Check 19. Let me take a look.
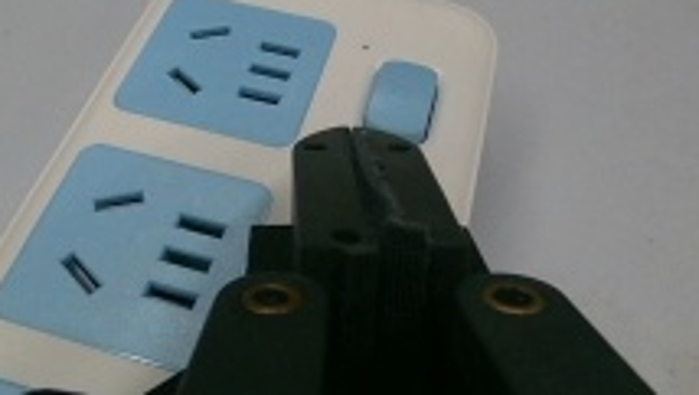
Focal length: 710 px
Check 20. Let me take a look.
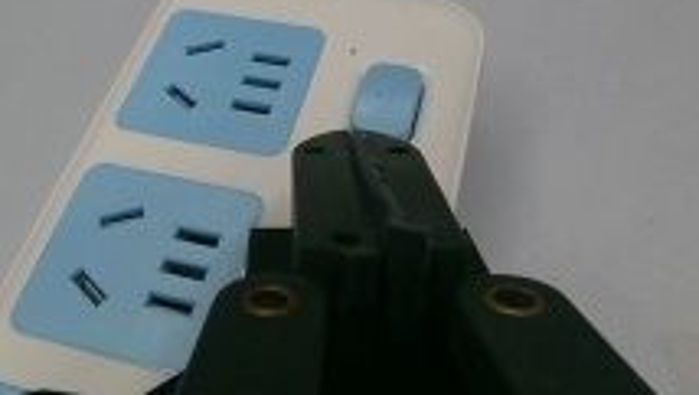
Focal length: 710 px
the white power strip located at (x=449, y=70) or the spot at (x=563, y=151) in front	The white power strip located at (x=449, y=70)
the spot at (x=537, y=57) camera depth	17.7 cm
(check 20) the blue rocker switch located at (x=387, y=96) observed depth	13.4 cm
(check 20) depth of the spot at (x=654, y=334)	13.9 cm
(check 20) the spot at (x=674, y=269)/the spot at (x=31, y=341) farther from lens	The spot at (x=674, y=269)
